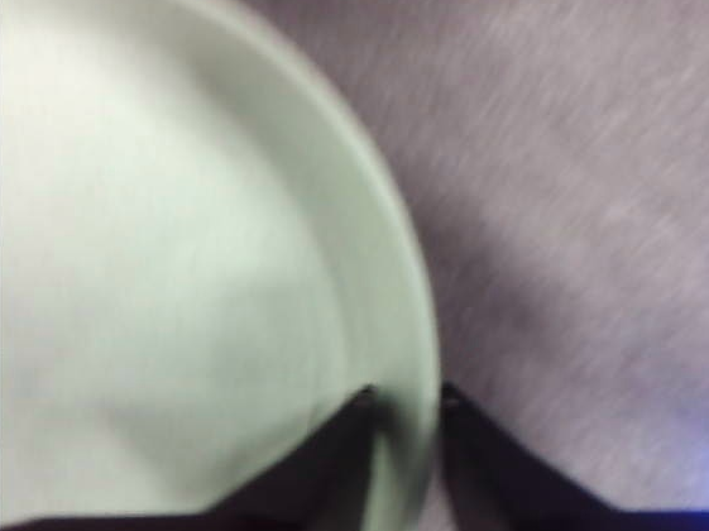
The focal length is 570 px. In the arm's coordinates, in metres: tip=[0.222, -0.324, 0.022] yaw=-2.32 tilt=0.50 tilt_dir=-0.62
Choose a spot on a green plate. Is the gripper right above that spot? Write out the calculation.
Green plate: pixel (211, 274)
Spot straight below the gripper: (407, 403)
Gap right in the image ≈ -0.052 m
Gap up in the image ≈ 0.032 m
Image right, in the arm's axes = (cos(yaw), sin(yaw)) = (cos(-2.32), sin(-2.32)) = (-0.681, -0.732)
Image up, in the arm's axes = (-sin(yaw), cos(yaw)) = (0.732, -0.681)
Move = gap right × image right + gap up × image up = -0.052 × (-0.681, -0.732) + 0.032 × (0.732, -0.681) = (0.059, 0.016) m
Target = tip + move = (0.222, -0.324) + (0.059, 0.016) = (0.281, -0.308) m
Length of the move = √(0.059² + 0.016²) = 0.061 m
Lined up (within 0.02 m)? 0.061 ≥ 0.02, so no
